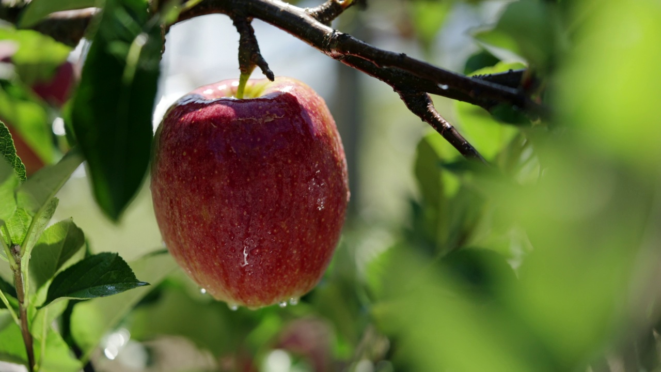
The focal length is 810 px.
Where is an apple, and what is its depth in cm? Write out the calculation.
Location: (250, 190)
Edge pixels: (236, 80), (262, 305)
Size in pixels = √((262 - 236)² + (305 - 80)²) = 226 px
Real size ≈ 9.0 cm
Distance from the camera = focal length · real size / size in pixels = 810 · 9.0 / 226 = 32.3 cm
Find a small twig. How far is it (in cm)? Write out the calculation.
Location: (438, 122)
Edge pixels: (398, 91), (485, 164)
Size in pixels = √((485 - 398)² + (164 - 91)²) = 114 px
Real size ≈ 4.0 cm
Distance from the camera = focal length · real size / size in pixels = 810 · 4.0 / 114 = 28.4 cm
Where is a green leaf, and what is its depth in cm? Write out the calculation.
Location: (93, 279)
Edge pixels: (48, 288), (131, 270)
Size in pixels = √((131 - 48)² + (288 - 270)²) = 85 px
Real size ≈ 3.1 cm
Distance from the camera = focal length · real size / size in pixels = 810 · 3.1 / 85 = 29.5 cm
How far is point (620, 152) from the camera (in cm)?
19.7
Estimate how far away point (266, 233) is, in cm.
32.1
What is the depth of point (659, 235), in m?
0.20
